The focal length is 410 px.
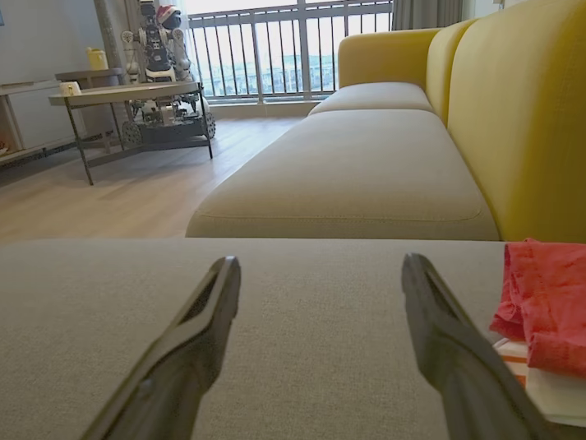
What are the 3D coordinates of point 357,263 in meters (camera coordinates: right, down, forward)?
(0.071, 0.048, 0.437)

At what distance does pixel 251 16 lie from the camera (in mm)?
3985

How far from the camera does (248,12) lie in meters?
3.980

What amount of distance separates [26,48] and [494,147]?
124.39 inches

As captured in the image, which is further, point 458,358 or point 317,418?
point 317,418

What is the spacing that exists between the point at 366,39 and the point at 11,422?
2.964 metres

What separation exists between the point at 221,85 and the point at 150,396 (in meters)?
4.536

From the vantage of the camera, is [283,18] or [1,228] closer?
[1,228]

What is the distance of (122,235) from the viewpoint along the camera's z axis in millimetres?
1598

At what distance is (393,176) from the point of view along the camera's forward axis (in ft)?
2.598

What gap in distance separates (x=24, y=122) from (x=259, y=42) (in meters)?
2.320

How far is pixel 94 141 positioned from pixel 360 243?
124.37 inches

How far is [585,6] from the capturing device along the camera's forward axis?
0.506 meters

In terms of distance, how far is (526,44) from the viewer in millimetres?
639

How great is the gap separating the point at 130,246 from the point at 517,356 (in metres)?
0.484

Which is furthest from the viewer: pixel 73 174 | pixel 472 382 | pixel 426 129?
pixel 73 174

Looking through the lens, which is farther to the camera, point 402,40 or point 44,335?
point 402,40

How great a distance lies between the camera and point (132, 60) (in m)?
2.998

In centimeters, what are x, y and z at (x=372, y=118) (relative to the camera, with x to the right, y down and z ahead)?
(28.4, -36.1, 143.8)

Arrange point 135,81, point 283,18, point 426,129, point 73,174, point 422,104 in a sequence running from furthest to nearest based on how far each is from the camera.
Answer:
point 283,18 → point 135,81 → point 73,174 → point 422,104 → point 426,129

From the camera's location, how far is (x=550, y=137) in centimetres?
55.4

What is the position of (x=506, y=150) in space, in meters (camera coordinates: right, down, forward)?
(0.366, -0.118, 0.678)

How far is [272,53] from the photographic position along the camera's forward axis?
4.066 metres
